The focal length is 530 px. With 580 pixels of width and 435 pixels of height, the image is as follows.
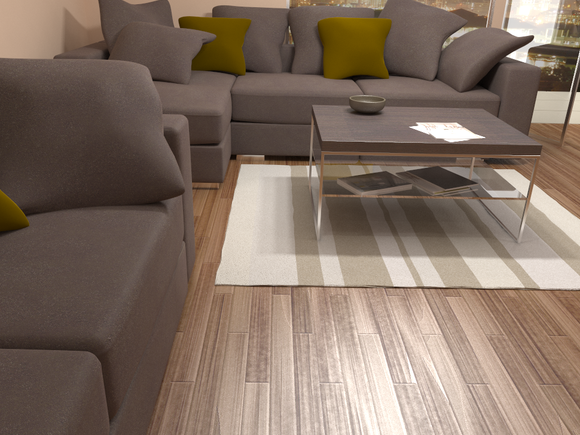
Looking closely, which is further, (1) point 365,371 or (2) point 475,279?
(2) point 475,279

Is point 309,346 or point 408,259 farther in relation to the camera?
point 408,259

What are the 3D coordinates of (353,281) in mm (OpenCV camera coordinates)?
(294, 297, 2467)

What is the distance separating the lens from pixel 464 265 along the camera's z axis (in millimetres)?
2638

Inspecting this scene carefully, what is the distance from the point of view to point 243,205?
10.7 feet

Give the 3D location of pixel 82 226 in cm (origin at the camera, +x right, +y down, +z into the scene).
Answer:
(-63, 3, 161)

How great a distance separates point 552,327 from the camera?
2181mm

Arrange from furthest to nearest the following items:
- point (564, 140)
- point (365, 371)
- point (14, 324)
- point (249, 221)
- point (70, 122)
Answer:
point (564, 140), point (249, 221), point (365, 371), point (70, 122), point (14, 324)

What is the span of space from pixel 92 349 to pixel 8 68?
1.12 m

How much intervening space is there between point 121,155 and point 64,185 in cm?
21

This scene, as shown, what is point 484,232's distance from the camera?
301cm

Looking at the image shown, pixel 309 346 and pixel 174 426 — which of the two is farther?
pixel 309 346

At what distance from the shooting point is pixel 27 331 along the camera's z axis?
116 centimetres

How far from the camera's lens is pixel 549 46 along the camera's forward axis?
15.5 ft

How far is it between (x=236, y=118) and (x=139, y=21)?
42.5 inches

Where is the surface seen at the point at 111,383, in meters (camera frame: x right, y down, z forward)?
(-0.41, 0.38, 1.20)

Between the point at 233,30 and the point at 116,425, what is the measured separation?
3856 millimetres

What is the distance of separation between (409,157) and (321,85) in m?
1.04

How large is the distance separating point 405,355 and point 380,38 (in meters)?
3.15

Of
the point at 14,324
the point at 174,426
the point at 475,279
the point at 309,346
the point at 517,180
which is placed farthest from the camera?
the point at 517,180

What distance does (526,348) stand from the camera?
6.72 ft

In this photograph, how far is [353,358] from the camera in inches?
77.3

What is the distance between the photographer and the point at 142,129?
186 centimetres
